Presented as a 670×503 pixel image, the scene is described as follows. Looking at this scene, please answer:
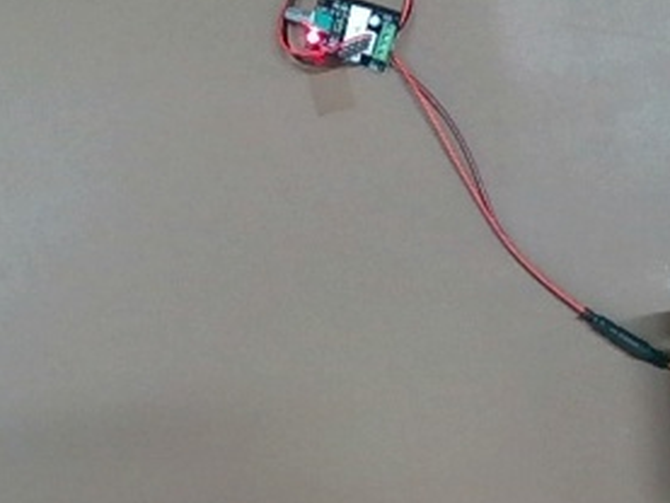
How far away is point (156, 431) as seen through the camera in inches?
23.22

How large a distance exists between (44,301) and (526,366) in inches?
11.92

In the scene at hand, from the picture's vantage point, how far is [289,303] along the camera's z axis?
580mm

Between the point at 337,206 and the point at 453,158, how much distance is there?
0.075 metres

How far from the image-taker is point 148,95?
58.4 cm

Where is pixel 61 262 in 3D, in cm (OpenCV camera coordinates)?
(-17.0, 0.8, 59.1)

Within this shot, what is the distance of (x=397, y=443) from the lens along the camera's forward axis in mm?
577

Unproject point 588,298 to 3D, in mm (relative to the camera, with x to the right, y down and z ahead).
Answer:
(153, 29, 564)

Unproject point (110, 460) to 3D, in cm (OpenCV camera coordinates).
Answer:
(-14.5, 13.5, 59.3)

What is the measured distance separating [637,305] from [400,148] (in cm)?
17.1

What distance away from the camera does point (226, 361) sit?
0.585 metres

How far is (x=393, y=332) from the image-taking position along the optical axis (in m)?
0.575

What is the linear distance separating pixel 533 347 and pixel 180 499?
0.244m

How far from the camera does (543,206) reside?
565mm

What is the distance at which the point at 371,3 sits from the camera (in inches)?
22.20

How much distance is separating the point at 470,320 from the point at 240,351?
14.3cm

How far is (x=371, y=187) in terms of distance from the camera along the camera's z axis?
574 millimetres

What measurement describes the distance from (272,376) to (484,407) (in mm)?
134
